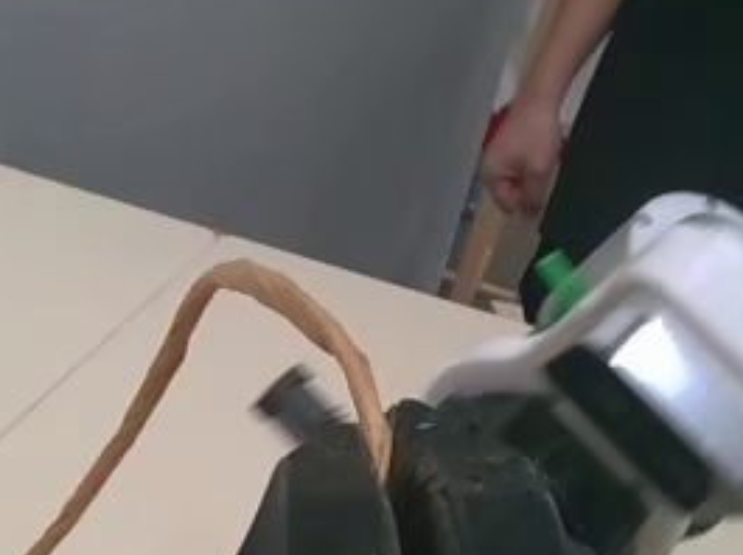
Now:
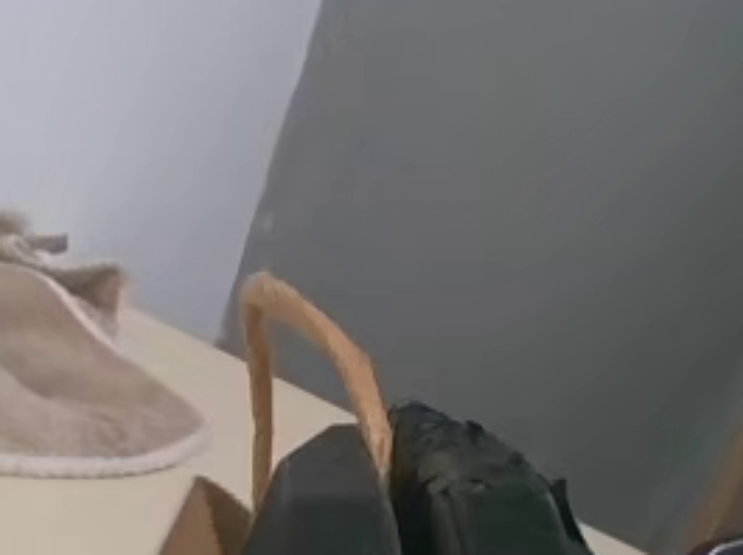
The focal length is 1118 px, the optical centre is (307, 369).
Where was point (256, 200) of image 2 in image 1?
out of view
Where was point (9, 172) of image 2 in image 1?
out of view
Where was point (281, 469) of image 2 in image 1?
on the gripper
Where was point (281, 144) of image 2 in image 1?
out of view
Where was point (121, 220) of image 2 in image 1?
out of view
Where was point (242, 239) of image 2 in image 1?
out of view
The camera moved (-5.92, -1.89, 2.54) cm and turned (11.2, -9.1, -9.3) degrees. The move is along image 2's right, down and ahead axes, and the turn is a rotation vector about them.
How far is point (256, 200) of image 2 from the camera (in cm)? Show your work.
In image 1: out of view, so can't triangulate
Depth ≈ 107.2 cm
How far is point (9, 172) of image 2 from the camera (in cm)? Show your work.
In image 1: out of view, so can't triangulate
Depth ≈ 75.9 cm
